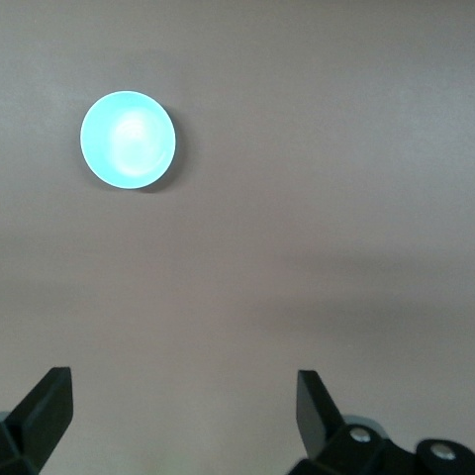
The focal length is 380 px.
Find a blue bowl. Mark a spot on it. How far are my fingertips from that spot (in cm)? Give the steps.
Where the fingertips would meet: pixel (188, 378), depth ≈ 16.4 cm
Blue bowl: pixel (128, 134), depth ≈ 50.6 cm
Forward = object depth - fingertip depth = 50.6 - 16.4 = 34.2 cm
Right of the fingertips ≈ -10.2 cm
Down from the fingertips ≈ -19.9 cm
Distance = √(forward² + right² + down²) = √(34.2² + (-10.2)² + (-19.9)²) = 40.9 cm
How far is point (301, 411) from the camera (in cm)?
14.3
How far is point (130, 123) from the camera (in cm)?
50.2
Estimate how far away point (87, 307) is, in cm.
56.3
